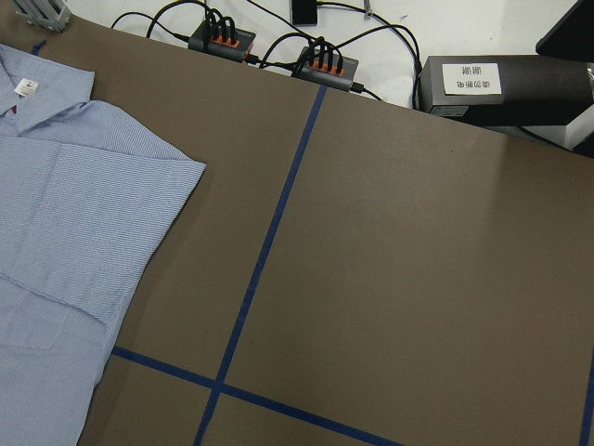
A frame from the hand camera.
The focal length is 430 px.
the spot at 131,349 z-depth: 497 mm.
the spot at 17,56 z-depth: 594 mm.
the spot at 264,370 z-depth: 489 mm.
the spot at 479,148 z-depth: 552 mm.
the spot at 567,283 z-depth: 508 mm.
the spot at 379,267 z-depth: 517 mm.
